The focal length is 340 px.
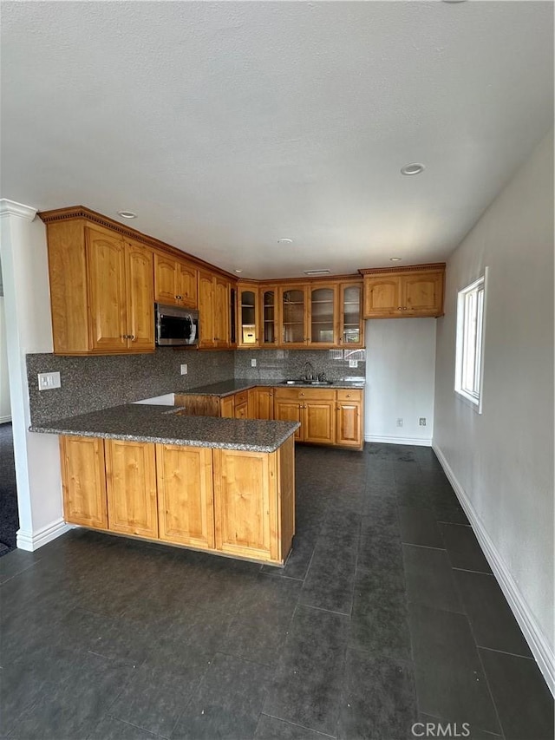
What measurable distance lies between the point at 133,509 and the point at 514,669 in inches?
90.3

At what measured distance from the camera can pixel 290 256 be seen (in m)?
3.62

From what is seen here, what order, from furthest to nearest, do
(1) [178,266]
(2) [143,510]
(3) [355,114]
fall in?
1. (1) [178,266]
2. (2) [143,510]
3. (3) [355,114]

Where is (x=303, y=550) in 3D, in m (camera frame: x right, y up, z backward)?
(0.18, -1.27, -2.40)

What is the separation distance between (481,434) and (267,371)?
338cm

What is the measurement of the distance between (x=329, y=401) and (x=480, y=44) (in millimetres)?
3795

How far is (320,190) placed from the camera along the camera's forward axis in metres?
2.10

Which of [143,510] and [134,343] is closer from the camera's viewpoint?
[143,510]

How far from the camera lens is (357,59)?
3.74 feet

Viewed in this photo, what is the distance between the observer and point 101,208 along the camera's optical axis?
2.36 meters

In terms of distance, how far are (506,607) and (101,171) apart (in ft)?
10.6

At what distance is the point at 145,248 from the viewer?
2.97 metres

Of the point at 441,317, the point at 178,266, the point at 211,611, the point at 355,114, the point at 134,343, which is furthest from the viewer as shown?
the point at 441,317

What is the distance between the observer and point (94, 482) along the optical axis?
2500 mm

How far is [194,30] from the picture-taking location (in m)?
1.04

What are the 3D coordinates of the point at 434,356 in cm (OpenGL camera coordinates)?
(214, 18, -466)

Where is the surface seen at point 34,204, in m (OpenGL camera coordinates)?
(-1.61, 1.09, -2.25)

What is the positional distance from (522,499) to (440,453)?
96.4 inches

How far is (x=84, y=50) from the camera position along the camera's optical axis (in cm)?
110

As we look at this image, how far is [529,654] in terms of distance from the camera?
159 centimetres

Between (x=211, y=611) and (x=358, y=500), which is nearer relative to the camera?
(x=211, y=611)

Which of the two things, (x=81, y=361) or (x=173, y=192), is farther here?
(x=81, y=361)

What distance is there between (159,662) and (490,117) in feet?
9.18
